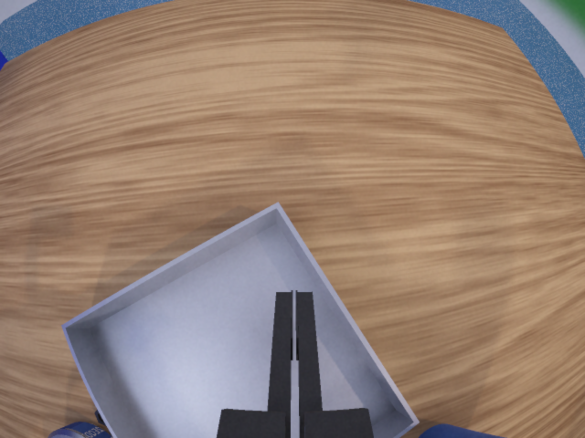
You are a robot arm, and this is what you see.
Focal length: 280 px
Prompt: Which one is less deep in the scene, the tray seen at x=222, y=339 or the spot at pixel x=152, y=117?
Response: the tray seen at x=222, y=339

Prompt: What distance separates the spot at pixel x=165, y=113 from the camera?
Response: approx. 27 cm

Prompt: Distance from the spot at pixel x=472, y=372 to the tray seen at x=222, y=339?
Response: approx. 22 cm

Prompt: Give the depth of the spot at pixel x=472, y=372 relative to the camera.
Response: approx. 19 cm

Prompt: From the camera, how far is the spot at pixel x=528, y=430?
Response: approx. 17 cm

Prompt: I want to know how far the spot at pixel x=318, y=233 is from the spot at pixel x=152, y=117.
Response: approx. 21 cm

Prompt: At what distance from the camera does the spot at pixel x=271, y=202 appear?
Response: approx. 24 cm

